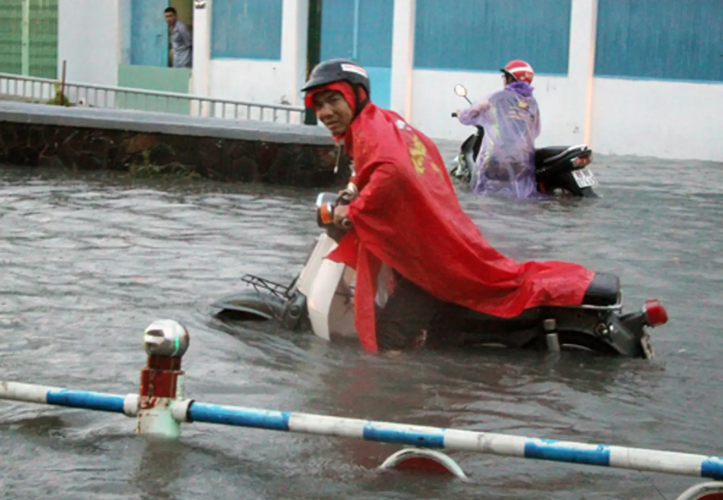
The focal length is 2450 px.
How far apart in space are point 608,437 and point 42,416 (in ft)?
6.64

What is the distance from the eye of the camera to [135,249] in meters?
15.7

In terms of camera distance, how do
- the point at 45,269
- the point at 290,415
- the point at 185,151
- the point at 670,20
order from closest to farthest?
the point at 290,415, the point at 45,269, the point at 185,151, the point at 670,20

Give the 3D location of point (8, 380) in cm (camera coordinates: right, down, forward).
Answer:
(-139, 51, 964)

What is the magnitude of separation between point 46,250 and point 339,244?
5190 mm

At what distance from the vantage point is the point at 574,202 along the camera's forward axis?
22.7 meters

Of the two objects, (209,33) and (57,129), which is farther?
(209,33)

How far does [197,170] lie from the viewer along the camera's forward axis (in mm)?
24269

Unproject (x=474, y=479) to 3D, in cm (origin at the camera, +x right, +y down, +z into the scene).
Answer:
(36, 73, 780)

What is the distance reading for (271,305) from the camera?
11440mm

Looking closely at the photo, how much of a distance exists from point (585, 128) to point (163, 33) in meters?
14.8

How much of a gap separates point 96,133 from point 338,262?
14.4m

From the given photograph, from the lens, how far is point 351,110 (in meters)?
10.5

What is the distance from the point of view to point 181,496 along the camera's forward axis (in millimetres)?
7357

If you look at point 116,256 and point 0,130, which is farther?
point 0,130

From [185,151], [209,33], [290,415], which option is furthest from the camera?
[209,33]

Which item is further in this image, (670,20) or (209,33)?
(209,33)

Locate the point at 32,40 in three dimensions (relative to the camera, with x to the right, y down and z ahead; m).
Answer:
(-6.42, -4.09, 47.95)

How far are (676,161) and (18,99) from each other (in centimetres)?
1108

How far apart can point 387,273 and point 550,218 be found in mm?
9868

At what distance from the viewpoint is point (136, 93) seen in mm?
35271

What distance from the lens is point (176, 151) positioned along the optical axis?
2428 cm

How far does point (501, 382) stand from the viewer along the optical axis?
10177 mm
